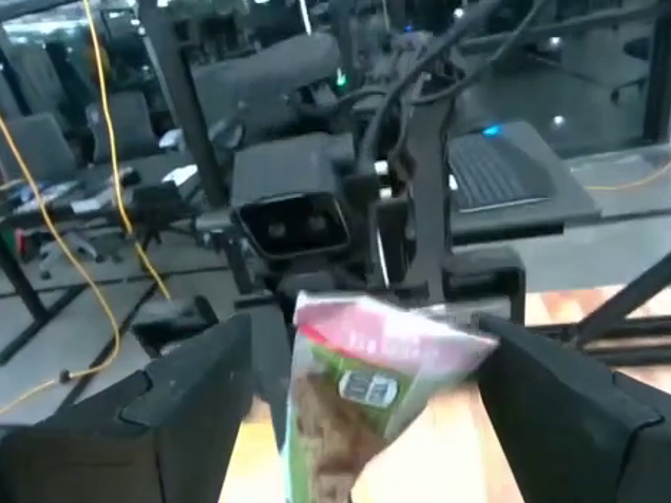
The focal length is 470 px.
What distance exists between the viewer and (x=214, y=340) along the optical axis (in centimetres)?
8.6

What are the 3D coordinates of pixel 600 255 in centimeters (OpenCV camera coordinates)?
(130.5, 2.2, 231.8)

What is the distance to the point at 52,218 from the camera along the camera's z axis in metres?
2.073

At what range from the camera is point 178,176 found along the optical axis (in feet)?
6.400

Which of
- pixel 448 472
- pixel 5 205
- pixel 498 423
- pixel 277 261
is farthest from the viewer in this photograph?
pixel 5 205

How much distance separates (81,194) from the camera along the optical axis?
2.158 metres

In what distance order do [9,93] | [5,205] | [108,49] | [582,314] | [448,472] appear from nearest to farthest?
[448,472], [582,314], [5,205], [108,49], [9,93]

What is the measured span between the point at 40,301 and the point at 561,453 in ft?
11.045

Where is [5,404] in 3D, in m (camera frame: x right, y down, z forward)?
(-1.656, 0.769, 2.250)

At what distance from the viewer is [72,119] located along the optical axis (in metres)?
3.303

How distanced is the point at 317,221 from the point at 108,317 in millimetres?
3019

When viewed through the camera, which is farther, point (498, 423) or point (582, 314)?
point (582, 314)

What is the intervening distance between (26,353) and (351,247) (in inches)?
122.67

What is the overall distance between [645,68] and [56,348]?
4.035 meters

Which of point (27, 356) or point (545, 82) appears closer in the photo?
point (27, 356)

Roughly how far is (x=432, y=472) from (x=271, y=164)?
1.526 ft

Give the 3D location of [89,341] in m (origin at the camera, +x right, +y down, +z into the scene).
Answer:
(-1.418, 0.521, 2.618)

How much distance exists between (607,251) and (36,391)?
2.958m

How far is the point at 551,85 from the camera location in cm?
311.5

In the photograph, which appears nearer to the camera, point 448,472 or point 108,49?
point 448,472

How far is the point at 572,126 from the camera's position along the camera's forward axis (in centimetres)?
322.3

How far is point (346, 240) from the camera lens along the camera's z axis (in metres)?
0.208

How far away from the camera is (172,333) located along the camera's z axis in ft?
0.746
